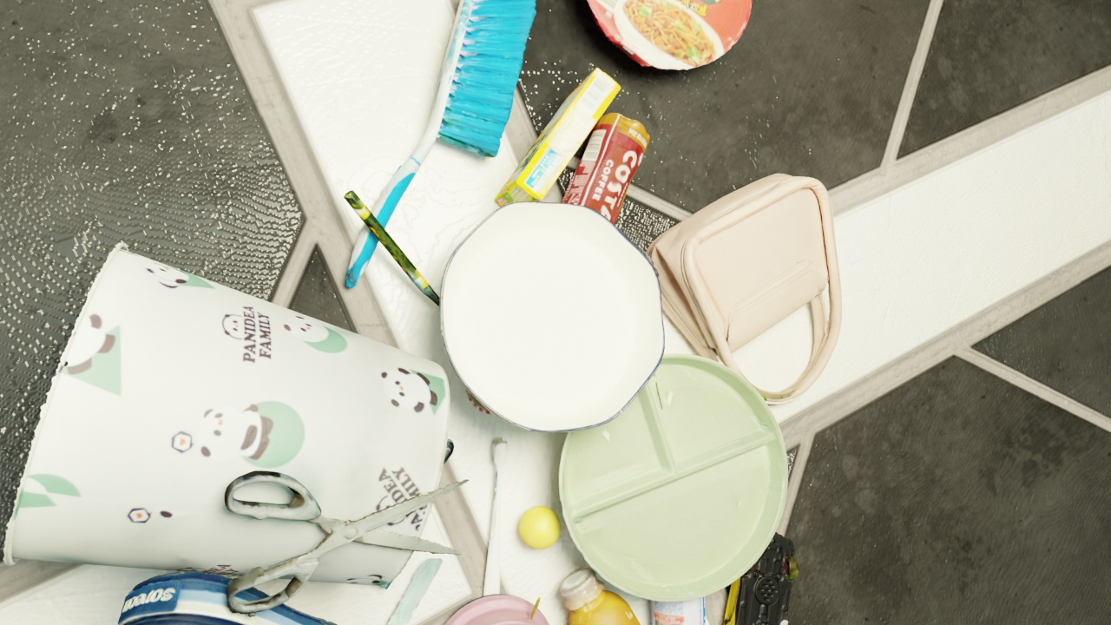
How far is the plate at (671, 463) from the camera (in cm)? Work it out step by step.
Edges: (671, 356), (671, 601)
True span across the line of sight ≈ 23.1 cm
Span in the image = 601 - 356 = 245 px
Focal length ≈ 800 px
Depth = focal length * true span / span in the image = 800 * 23.1 / 245 = 75.4 cm
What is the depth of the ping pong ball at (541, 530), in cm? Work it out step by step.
Edges: (539, 505), (539, 550)
True span across the line of sight ≈ 4.2 cm
Span in the image = 550 - 505 = 45 px
Depth = focal length * true span / span in the image = 800 * 4.2 / 45 = 74.7 cm
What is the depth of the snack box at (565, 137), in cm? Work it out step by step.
Edges: (600, 69), (502, 206)
True span across the line of sight ≈ 16.1 cm
Span in the image = sqrt((600 - 502)^2 + (206 - 69)^2) = 168 px
Depth = focal length * true span / span in the image = 800 * 16.1 / 168 = 76.7 cm
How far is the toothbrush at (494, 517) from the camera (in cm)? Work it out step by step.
Edges: (497, 437), (491, 595)
True span across the line of sight ≈ 15.0 cm
Span in the image = sqrt((497 - 491)^2 + (595 - 437)^2) = 158 px
Depth = focal length * true span / span in the image = 800 * 15.0 / 158 = 75.9 cm
